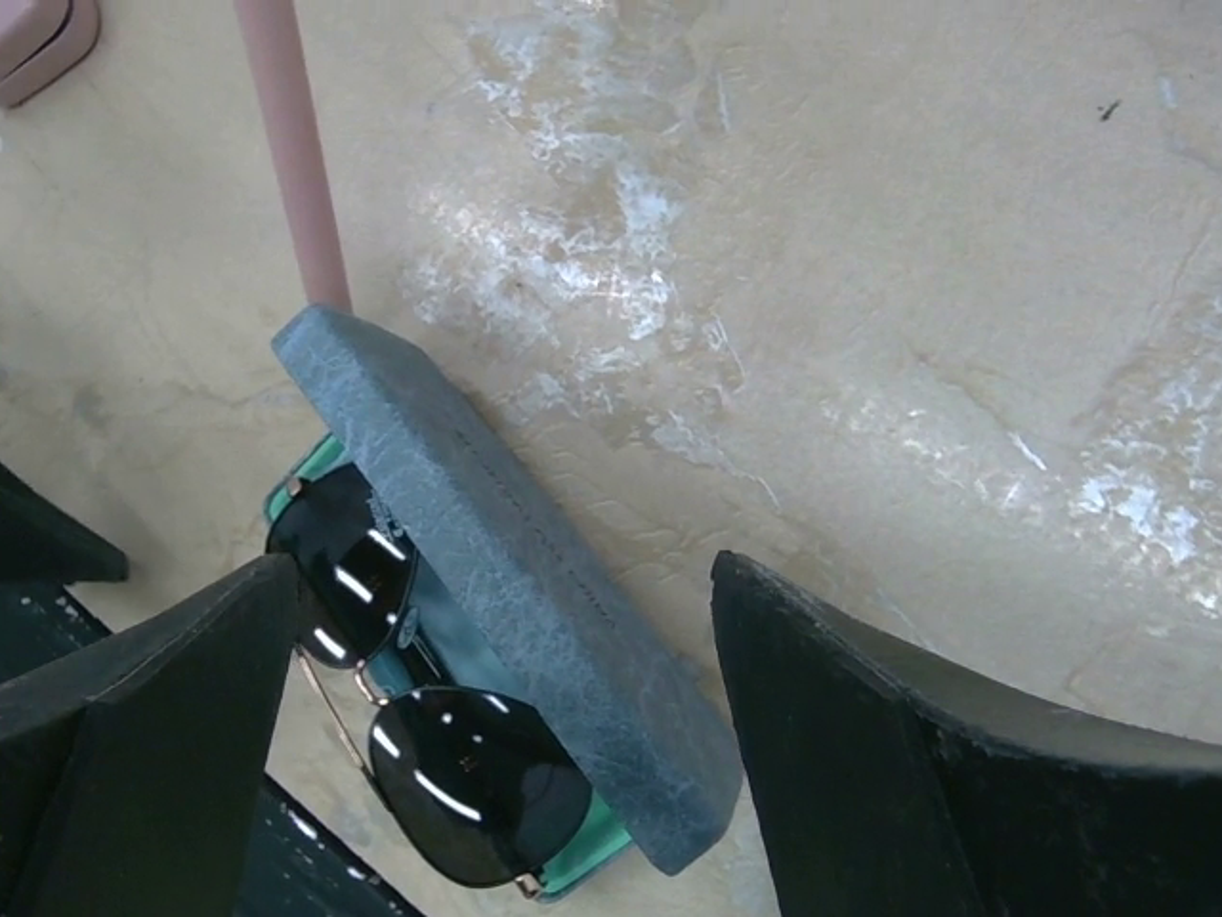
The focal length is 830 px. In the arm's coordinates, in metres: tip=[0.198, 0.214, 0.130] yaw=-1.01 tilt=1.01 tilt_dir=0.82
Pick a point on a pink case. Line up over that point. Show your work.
Pink case: at (4, 42)
Spot straight below the gripper: (560, 611)
Error right in the image: about -0.244 m
Error up in the image: about 0.224 m
Image right, in the arm's axes = (cos(yaw), sin(yaw)) = (cos(-1.01), sin(-1.01)) = (0.532, -0.847)
Image up, in the arm's axes = (-sin(yaw), cos(yaw)) = (0.847, 0.532)
Move = error right * image right + error up * image up = -0.244 * (0.532, -0.847) + 0.224 * (0.847, 0.532) = (0.060, 0.326) m
New position = tip + move = (0.198, 0.214) + (0.060, 0.326) = (0.258, 0.540) m
Distance to move = sqrt(0.060^2 + 0.326^2) = 0.331 m
Lined up before the move (within 0.02 m)? 0.331 >= 0.02, so no
